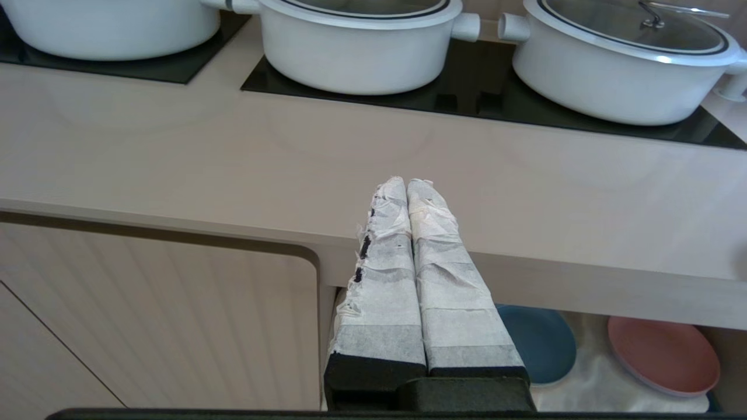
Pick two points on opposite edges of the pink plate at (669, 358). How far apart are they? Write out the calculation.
Real span ≈ 19.7 cm
Edges: (613, 352), (719, 364)
Apparent span = √((719 − 613)² + (364 − 352)²) = 107 px
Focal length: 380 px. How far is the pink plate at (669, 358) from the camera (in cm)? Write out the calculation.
Depth = focal length × real span / apparent span = 380 × 19.7 / 107 = 70.0 cm
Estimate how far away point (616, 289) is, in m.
0.41
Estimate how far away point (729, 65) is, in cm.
54.5
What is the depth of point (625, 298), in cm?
42.3
